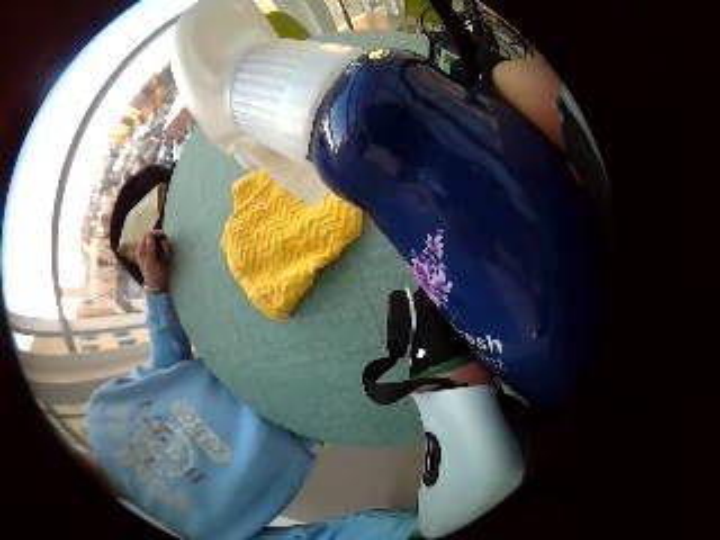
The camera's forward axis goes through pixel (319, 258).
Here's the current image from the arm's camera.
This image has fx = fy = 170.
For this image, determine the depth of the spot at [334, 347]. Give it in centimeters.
19.7 centimeters
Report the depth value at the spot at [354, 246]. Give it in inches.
7.7 inches
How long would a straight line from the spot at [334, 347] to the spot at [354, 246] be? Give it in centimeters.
12.4 centimeters
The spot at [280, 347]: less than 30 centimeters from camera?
Yes
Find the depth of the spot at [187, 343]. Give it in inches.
13.7 inches
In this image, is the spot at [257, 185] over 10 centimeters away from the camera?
Yes
